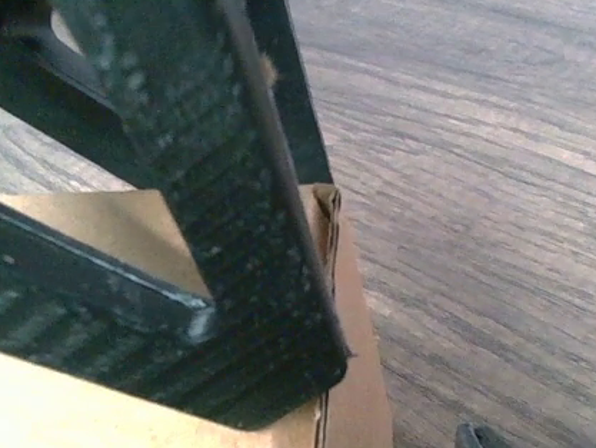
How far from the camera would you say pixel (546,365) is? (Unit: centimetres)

About 14.8 centimetres.

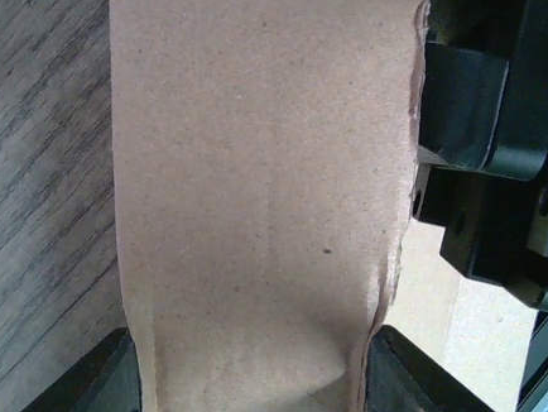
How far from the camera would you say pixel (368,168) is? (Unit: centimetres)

About 7.9 centimetres.

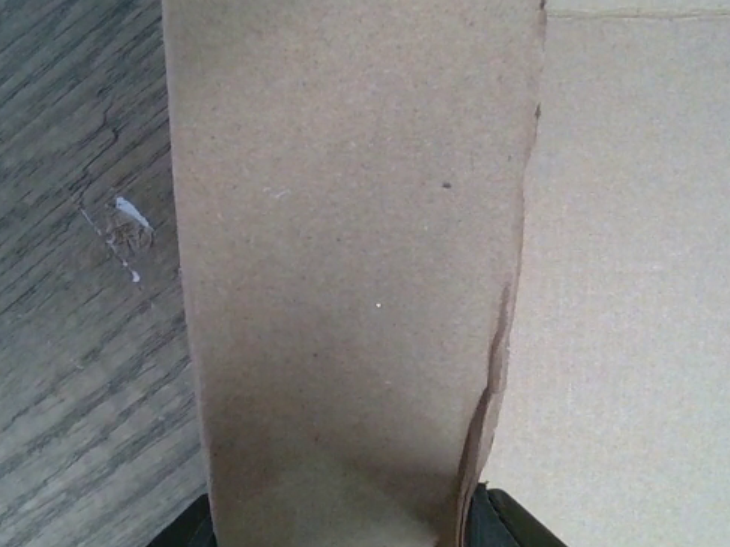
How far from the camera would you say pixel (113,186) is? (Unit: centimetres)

About 15.7 centimetres.

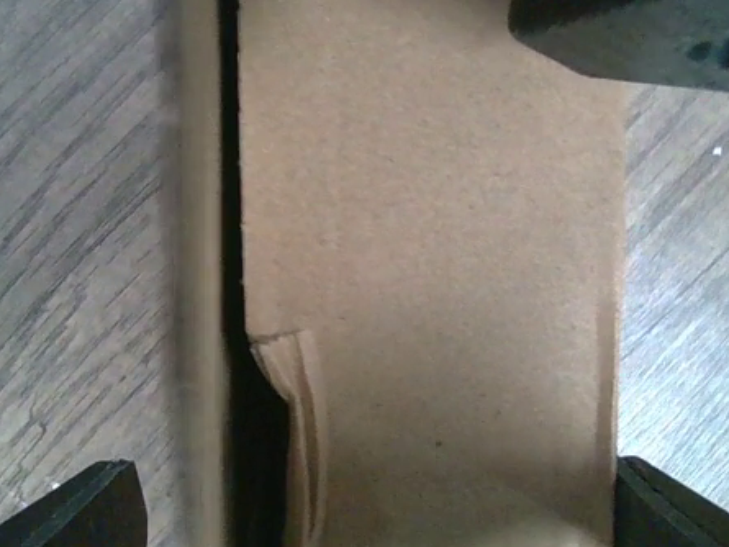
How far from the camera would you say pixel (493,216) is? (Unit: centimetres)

About 8.0 centimetres.

